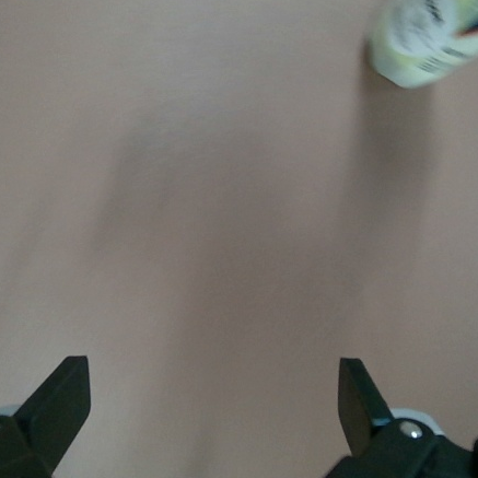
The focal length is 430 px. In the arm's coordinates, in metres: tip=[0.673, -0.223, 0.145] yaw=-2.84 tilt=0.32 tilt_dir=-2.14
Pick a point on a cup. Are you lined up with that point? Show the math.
Cup: at (456, 19)
Where the gripper would land: (176, 330)
Error right in the image ≈ 0.176 m
Error up in the image ≈ 0.205 m
Image right, in the arm's axes = (cos(yaw), sin(yaw)) = (cos(-2.84), sin(-2.84)) = (-0.955, -0.297)
Image up, in the arm's axes = (-sin(yaw), cos(yaw)) = (0.297, -0.955)
Move = error right × image right + error up × image up = 0.176 × (-0.955, -0.297) + 0.205 × (0.297, -0.955) = (-0.107, -0.248) m
Goal = tip + move = (0.673, -0.223) + (-0.107, -0.248) = (0.566, -0.471) m
Length of the move = √((-0.107)² + (-0.248)²) = 0.270 m
Lined up (within 0.02 m)? 0.270 ≥ 0.02, so no
